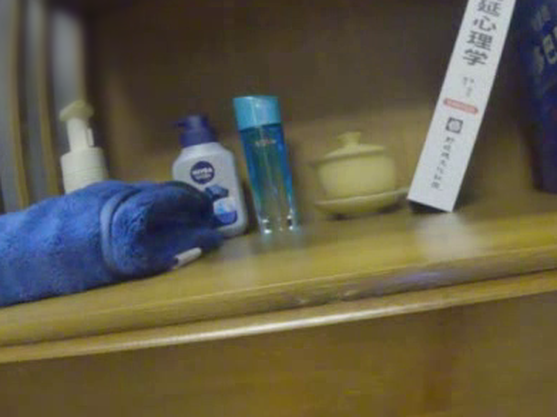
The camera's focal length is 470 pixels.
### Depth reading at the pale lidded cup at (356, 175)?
Its depth is about 381mm.

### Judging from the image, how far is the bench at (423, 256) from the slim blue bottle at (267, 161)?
Approximately 282mm.

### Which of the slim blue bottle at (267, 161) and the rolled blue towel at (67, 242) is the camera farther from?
the slim blue bottle

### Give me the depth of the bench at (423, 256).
Estimated at 144mm.

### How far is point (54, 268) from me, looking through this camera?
Looks like 224mm.

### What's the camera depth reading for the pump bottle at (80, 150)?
Maybe 430mm.

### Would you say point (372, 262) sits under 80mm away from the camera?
no

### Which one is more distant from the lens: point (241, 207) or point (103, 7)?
Point (103, 7) is further away.

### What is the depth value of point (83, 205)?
237mm.

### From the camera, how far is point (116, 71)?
The camera is 521mm from point (116, 71).

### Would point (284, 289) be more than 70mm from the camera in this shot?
yes

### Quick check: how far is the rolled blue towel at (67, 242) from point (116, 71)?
376mm

